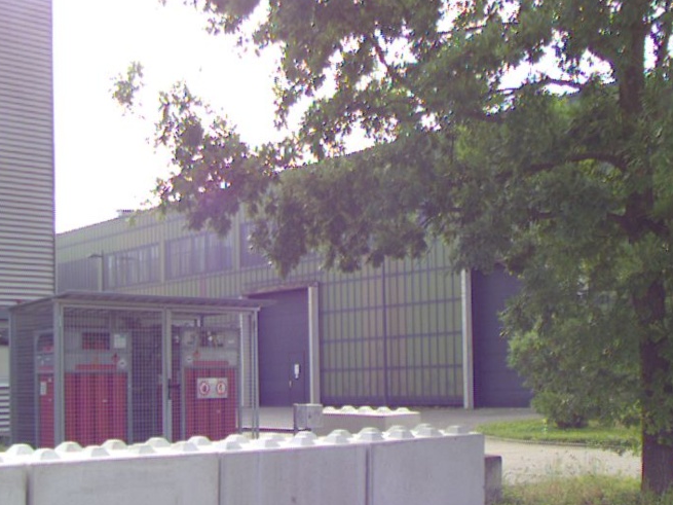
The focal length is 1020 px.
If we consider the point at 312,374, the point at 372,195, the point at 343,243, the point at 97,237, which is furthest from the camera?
the point at 97,237

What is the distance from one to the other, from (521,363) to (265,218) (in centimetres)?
1508

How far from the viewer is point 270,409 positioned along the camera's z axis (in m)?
40.9

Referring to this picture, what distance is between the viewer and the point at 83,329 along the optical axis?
1226 centimetres

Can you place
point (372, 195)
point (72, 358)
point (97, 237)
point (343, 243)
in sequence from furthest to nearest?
point (97, 237) → point (72, 358) → point (343, 243) → point (372, 195)

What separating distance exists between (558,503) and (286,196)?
3.89m

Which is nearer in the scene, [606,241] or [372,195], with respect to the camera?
[372,195]

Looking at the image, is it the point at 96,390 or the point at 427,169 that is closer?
the point at 427,169

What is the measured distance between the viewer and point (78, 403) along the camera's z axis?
12.1 meters

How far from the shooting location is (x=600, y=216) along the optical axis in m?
10.5

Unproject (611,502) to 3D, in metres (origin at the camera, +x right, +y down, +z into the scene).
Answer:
(2.71, 2.38, 10.14)

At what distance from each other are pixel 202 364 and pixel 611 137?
231 inches

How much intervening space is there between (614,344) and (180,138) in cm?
477

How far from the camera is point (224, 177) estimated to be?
10.4 m

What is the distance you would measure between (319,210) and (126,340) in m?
4.35

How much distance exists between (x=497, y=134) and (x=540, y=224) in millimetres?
2945

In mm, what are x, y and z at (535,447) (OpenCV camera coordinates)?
(3665, 3502, 19028)

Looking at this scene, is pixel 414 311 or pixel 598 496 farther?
pixel 414 311

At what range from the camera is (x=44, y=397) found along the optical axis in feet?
40.1

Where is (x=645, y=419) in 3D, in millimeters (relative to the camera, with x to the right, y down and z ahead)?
(3045, 1605, 10275)

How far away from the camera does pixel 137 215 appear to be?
10.5 metres

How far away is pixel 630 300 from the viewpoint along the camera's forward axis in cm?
1099

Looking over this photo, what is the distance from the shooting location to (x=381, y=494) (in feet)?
29.4
